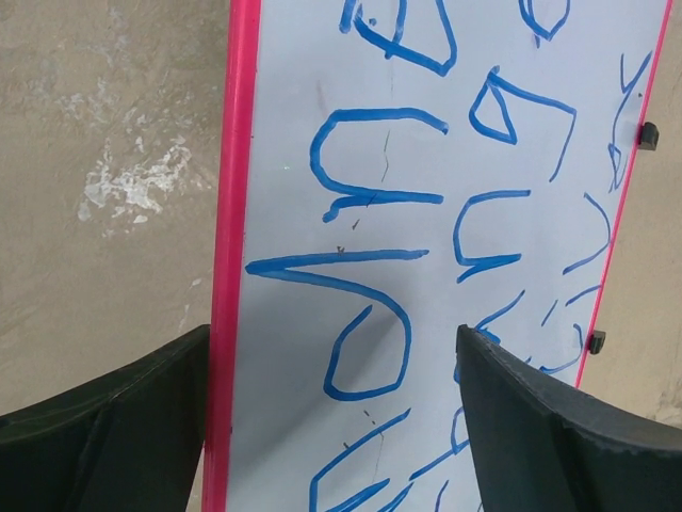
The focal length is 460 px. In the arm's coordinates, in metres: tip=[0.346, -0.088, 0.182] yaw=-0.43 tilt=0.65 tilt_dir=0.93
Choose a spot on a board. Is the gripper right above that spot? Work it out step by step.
Board: pixel (432, 117)
Where the gripper would land: (337, 335)
Gap right in the picture ≈ 0.035 m
Gap up in the picture ≈ 0.070 m
Picture right, in the arm's axes = (cos(yaw), sin(yaw)) = (cos(-0.43), sin(-0.43)) = (0.909, -0.417)
Picture up, in the arm's axes = (-sin(yaw), cos(yaw)) = (0.417, 0.909)
Move = gap right · picture right + gap up · picture up = 0.035 · (0.909, -0.417) + 0.070 · (0.417, 0.909) = (0.061, 0.049) m
Goal = tip + move = (0.346, -0.088) + (0.061, 0.049) = (0.407, -0.039) m
Distance to move = √(0.061² + 0.049²) = 0.078 m
Lined up (within 0.02 m)? 0.078 ≥ 0.02, so no
